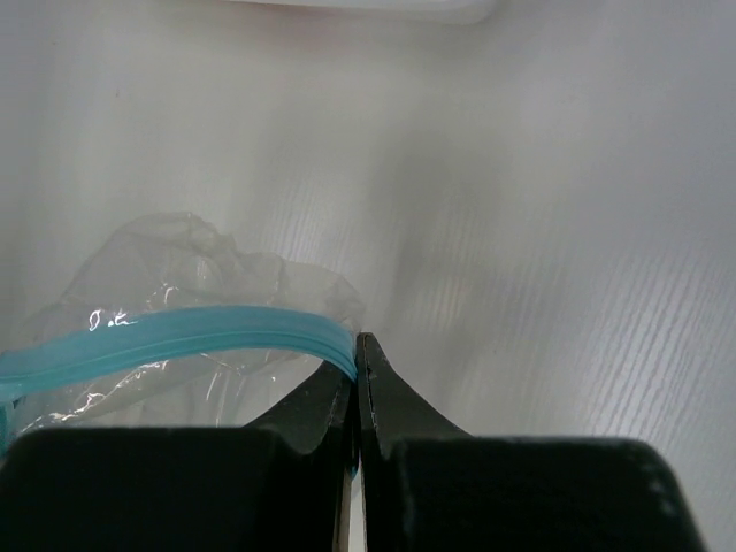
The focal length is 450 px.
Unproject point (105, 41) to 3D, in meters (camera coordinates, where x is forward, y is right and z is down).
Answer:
(0.356, -0.210, -0.190)

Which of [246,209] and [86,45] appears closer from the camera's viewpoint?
[246,209]

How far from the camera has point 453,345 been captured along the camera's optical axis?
0.27 metres

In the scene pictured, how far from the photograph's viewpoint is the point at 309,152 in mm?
294

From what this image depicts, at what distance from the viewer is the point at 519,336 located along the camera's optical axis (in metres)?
0.25

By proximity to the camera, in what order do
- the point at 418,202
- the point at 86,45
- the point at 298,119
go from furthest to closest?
the point at 86,45 → the point at 298,119 → the point at 418,202

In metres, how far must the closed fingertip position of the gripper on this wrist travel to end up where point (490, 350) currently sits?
0.13

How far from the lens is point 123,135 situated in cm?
35.4

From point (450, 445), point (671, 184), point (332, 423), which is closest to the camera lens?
point (450, 445)

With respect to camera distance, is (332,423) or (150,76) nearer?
(332,423)

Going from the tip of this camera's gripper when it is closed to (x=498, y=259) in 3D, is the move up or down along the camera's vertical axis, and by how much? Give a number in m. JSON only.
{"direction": "up", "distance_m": 0.032}

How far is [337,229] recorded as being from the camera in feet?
0.95

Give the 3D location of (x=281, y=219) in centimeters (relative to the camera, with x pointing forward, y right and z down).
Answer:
(30.5, -5.9, -4.1)

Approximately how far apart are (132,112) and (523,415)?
356 mm

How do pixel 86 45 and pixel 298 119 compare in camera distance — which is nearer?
pixel 298 119

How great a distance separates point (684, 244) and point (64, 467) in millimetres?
262

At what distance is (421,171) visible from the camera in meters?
0.27

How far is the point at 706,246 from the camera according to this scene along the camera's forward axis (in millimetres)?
218

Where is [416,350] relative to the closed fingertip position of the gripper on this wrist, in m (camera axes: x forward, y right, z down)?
(0.126, 0.034, 0.023)

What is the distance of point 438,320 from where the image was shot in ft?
0.88

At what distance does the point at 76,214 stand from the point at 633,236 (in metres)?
0.41

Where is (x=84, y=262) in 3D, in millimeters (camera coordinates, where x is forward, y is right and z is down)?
(379, -241, -15)

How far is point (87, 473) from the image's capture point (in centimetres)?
3.2

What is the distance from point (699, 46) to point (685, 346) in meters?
0.15

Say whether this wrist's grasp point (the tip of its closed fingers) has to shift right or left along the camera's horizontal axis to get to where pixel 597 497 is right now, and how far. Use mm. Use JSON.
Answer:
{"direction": "right", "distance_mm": 20}

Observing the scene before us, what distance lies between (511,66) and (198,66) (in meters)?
0.22

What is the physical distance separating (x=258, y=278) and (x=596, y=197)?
20.5cm
